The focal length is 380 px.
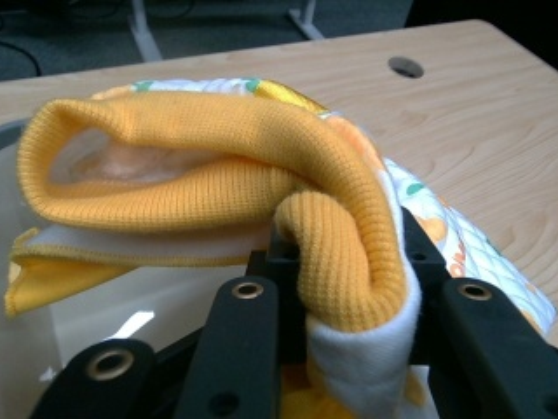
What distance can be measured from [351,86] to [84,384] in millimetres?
437

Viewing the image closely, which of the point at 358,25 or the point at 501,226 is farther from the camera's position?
the point at 358,25

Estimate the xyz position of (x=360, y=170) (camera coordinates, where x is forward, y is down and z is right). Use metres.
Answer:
(0.081, -0.008, 0.018)

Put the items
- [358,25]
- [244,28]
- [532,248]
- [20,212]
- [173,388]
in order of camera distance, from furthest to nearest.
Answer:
1. [358,25]
2. [244,28]
3. [532,248]
4. [20,212]
5. [173,388]

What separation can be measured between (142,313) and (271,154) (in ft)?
0.64

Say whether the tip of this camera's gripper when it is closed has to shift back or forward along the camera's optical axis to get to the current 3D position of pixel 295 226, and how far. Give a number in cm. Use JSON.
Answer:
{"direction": "back", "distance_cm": 3.2}

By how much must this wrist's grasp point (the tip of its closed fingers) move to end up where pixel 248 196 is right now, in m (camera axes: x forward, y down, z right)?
(-0.018, -0.011, -0.024)

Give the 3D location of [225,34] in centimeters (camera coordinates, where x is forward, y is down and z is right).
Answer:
(168.8, -77.6, -23.4)

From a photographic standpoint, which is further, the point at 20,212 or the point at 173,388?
the point at 20,212

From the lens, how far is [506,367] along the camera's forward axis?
0.05 meters

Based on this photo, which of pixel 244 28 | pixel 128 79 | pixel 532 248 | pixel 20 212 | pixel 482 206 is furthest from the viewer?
pixel 244 28

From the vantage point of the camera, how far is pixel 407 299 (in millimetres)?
69

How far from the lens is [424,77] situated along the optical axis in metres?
0.48

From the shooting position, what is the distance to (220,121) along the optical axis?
0.09m

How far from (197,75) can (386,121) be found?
0.21 m

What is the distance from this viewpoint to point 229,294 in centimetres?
7.2

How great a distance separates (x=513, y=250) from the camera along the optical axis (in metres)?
0.32

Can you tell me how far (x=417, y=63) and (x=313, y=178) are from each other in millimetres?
484

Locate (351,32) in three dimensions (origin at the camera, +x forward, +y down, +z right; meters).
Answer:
(1.869, -0.885, 0.362)

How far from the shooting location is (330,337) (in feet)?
0.23

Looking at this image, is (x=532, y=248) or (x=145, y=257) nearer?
(x=145, y=257)

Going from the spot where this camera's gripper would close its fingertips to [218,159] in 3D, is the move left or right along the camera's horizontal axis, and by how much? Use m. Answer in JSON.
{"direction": "left", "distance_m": 0.032}

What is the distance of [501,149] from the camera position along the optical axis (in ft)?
1.34

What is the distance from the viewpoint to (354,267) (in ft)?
0.23

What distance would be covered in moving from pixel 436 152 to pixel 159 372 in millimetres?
385

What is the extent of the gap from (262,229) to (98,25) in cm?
181.1

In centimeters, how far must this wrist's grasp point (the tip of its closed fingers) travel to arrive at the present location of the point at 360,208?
3.5
